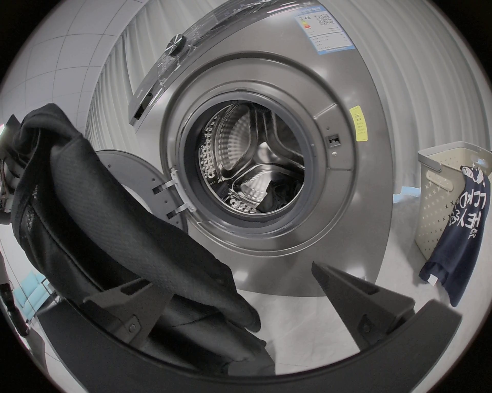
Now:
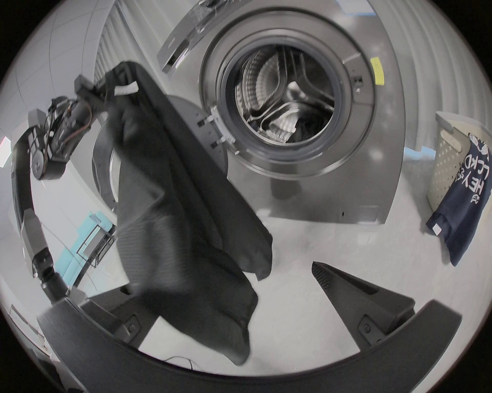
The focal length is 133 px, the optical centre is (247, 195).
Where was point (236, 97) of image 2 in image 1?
[201, 159]
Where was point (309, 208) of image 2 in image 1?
[285, 284]
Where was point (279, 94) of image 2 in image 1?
[250, 154]
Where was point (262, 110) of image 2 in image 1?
[234, 170]
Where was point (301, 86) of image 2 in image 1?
[271, 146]
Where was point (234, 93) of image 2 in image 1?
[198, 156]
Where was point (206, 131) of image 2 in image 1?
[161, 198]
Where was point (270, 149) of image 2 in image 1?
[235, 220]
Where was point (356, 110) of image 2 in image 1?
[333, 176]
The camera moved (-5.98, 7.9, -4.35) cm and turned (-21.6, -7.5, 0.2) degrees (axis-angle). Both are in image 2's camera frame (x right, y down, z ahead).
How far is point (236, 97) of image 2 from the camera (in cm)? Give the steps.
In image 1: (201, 159)
Lens distortion: too large to triangulate
Depth ≈ 37.2 cm
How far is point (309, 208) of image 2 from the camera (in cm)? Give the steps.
In image 1: (285, 284)
Lens distortion: too large to triangulate
Depth ≈ 45.8 cm
